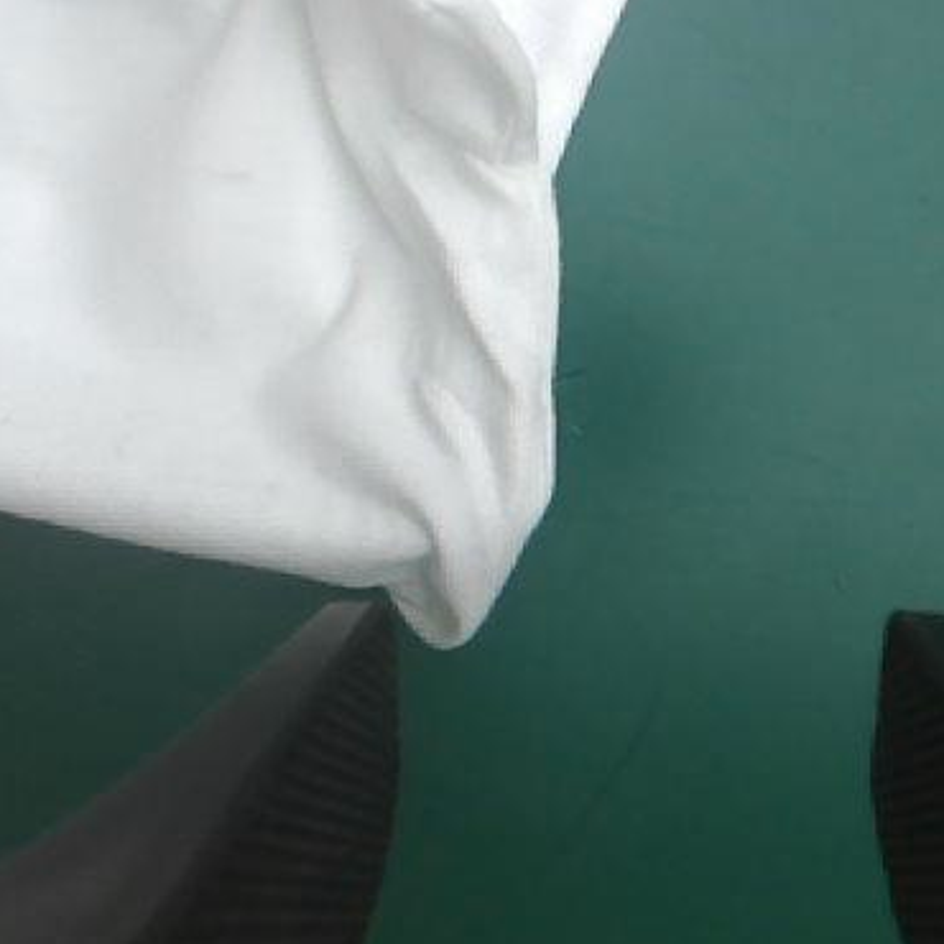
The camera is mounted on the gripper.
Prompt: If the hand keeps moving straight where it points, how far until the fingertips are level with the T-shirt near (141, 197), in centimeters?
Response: 9.6 centimeters

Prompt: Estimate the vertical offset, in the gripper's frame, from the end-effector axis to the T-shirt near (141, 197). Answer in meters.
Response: Up by 0.027 meters

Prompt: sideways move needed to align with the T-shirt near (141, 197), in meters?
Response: Left by 0.079 meters

